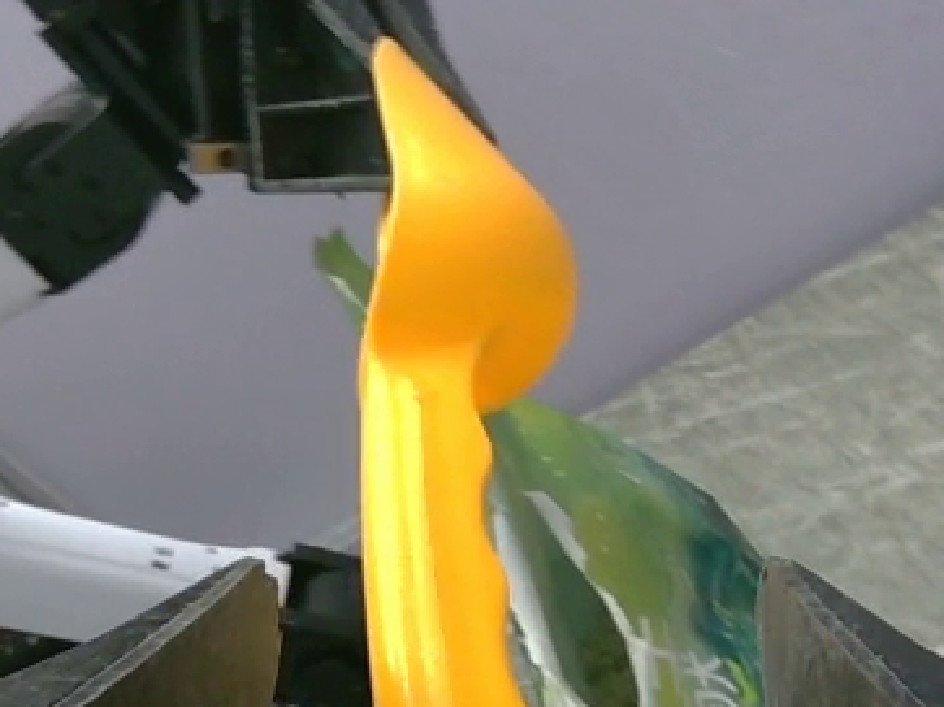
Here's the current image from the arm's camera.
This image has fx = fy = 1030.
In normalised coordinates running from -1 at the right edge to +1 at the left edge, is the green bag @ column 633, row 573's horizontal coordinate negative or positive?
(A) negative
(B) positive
(A) negative
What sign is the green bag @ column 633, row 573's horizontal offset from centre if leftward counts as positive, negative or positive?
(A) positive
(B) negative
(B) negative
